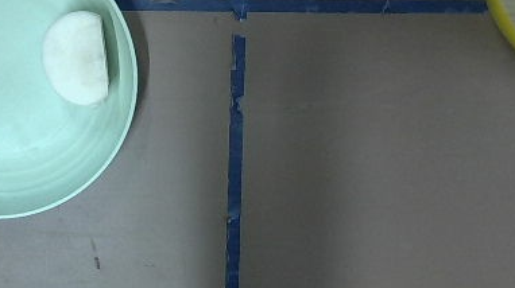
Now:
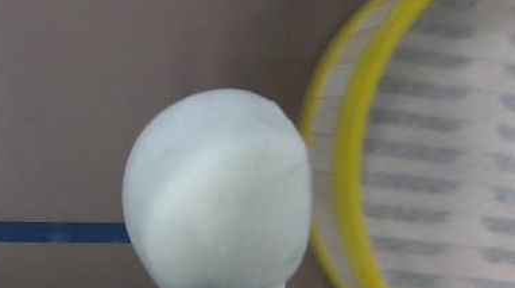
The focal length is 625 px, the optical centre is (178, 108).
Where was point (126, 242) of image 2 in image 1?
[356, 12]
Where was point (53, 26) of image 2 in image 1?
out of view
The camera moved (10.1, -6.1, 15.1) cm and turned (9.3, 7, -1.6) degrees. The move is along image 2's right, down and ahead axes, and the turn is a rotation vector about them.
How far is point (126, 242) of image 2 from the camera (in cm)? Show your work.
Match in image 1: (356, 12)
Lens distortion: small
Corrected for the turn = (356, 12) rotated by (-9.3, -7, 1.6) degrees = (275, 119)
Disparity in x = 275 − 126 = 149 px
Pixels from centre = 275 − 178 = 97 px
Depth = (focal length × move right − pixels from centre × move ahead) / disparity = (625 × 10.1 − 97 × 15.1) / 149 = (6312.5 − 1464.7) / 149 = 4847.8 / 149 = 32.5 cm
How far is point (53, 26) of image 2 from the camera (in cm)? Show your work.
Match in image 1: out of view, so can't triangulate
Depth ≈ 31.9 cm
